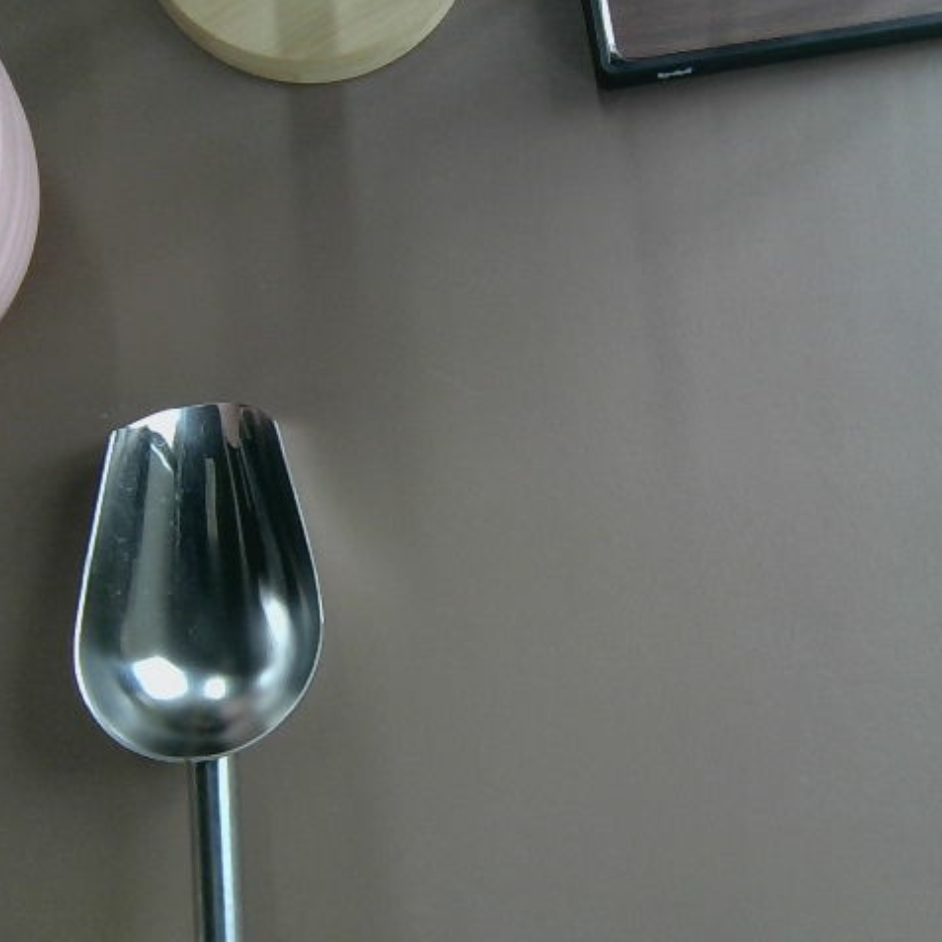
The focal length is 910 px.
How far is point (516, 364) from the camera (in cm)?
40.6
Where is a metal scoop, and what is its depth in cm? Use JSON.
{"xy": [198, 640], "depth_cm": 37.4}
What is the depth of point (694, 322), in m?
0.41
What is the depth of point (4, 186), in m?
0.32
